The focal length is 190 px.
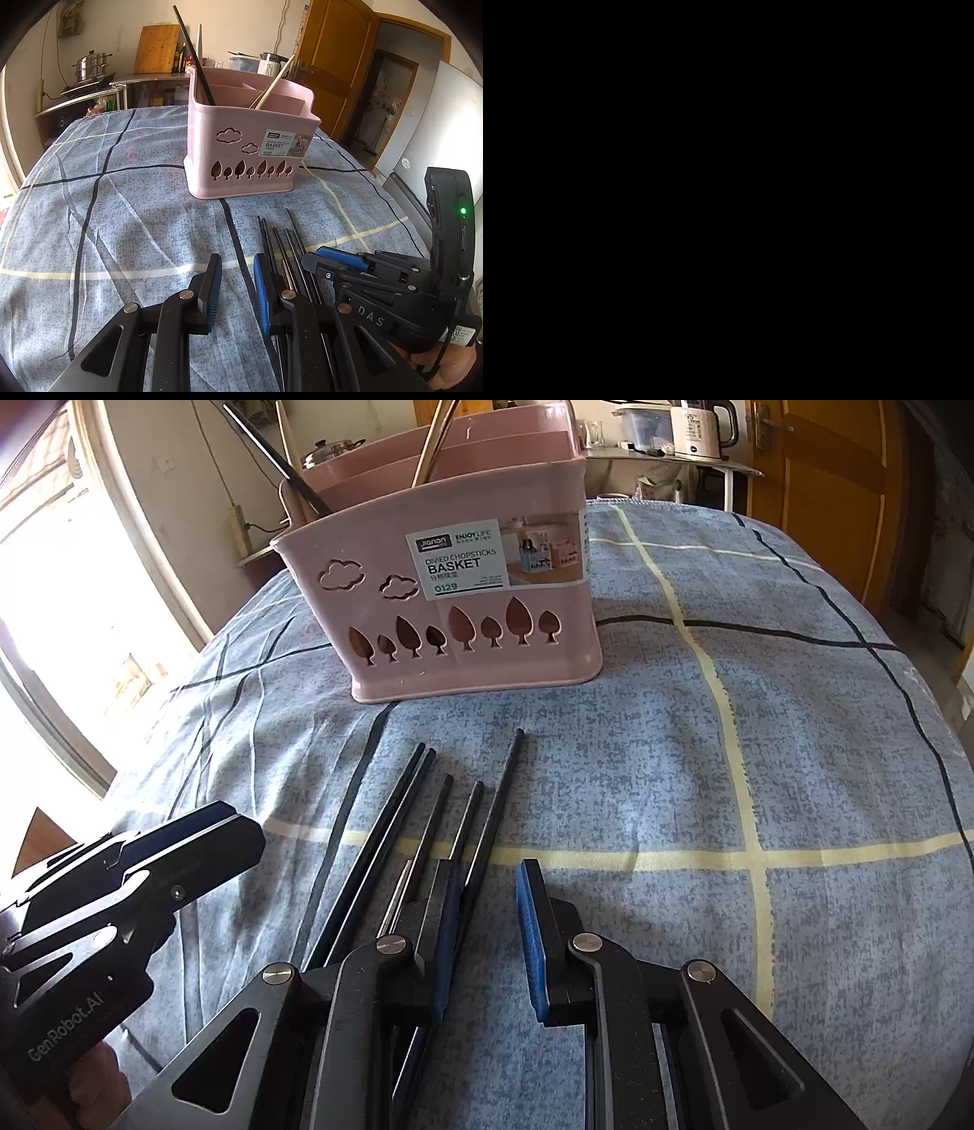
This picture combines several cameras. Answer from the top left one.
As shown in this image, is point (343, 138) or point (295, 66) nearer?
point (295, 66)

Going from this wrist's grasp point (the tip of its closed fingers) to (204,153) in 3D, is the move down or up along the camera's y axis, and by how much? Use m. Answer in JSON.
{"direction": "up", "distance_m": 0.093}

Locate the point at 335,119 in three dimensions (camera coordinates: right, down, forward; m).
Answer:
(0.933, -0.888, 1.464)

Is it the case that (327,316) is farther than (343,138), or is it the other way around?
(343,138)

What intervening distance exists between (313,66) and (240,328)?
5.282 feet

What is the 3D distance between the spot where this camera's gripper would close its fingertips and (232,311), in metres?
0.05

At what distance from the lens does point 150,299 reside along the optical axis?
0.12 m

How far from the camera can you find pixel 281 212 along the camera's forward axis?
8.81 inches

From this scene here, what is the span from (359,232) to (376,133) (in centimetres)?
401.9

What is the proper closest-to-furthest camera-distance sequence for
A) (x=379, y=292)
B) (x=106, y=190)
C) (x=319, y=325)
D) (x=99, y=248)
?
1. (x=319, y=325)
2. (x=379, y=292)
3. (x=99, y=248)
4. (x=106, y=190)

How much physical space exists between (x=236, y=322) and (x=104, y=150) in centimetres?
32.3

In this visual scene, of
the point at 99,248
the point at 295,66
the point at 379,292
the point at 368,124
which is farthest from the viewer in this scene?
the point at 368,124

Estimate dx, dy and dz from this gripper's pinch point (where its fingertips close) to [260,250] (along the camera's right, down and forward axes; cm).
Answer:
(2.1, 0.4, 4.7)

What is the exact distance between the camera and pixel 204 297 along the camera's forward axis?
77mm

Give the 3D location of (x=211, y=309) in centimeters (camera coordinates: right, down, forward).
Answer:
(-1.3, 4.5, 7.7)

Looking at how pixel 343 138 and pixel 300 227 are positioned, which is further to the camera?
pixel 343 138

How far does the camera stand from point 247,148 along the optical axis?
7.43 inches

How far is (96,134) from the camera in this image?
283 mm

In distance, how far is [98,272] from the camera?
126 mm

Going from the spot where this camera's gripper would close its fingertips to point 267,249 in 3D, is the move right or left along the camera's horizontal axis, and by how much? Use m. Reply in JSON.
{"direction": "right", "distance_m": 0.027}

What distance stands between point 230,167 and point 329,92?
1.62 m

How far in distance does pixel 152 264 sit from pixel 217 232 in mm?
71

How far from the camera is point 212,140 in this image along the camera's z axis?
16.9 centimetres

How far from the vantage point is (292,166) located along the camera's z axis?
233mm

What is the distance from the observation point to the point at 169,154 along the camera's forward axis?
0.865ft

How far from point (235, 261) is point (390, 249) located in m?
0.24

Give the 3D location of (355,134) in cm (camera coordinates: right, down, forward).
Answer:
(208.8, -139.9, 267.8)
